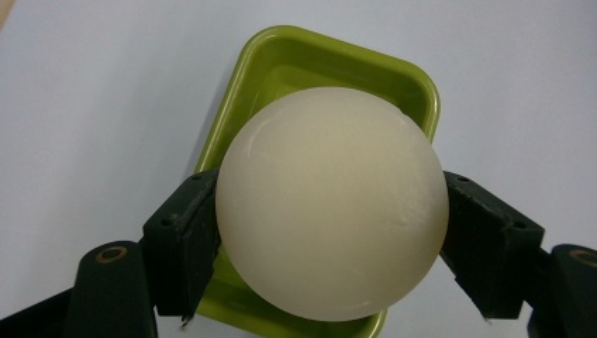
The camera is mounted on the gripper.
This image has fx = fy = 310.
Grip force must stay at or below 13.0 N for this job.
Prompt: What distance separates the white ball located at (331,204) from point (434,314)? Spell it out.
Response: One hundred sixteen millimetres.

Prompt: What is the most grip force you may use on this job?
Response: 13.0 N

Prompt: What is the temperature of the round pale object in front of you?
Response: Can't tell from the photo

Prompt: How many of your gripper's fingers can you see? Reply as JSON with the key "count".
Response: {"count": 2}

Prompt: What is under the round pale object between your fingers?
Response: A green tray

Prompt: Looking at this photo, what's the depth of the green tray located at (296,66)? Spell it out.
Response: One hundred fifty-four millimetres.

